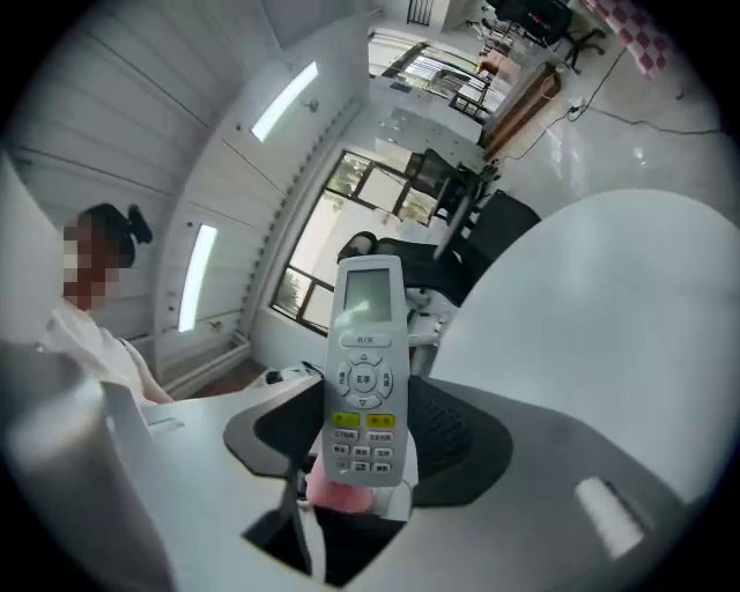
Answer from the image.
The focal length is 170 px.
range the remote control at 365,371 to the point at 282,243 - 3636 millimetres
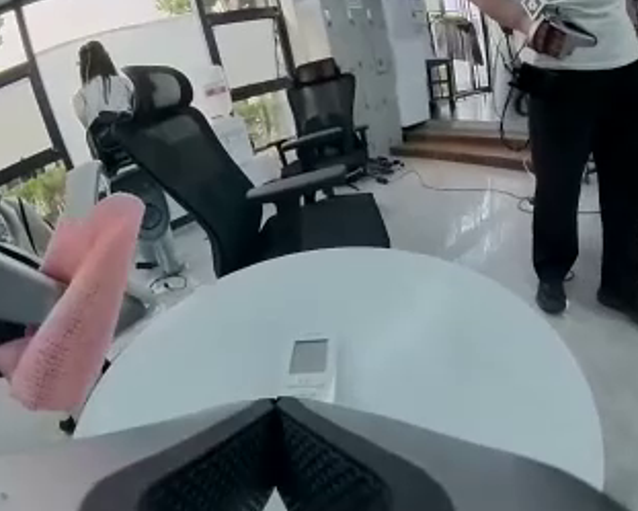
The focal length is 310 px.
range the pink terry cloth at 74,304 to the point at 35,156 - 3355 millimetres
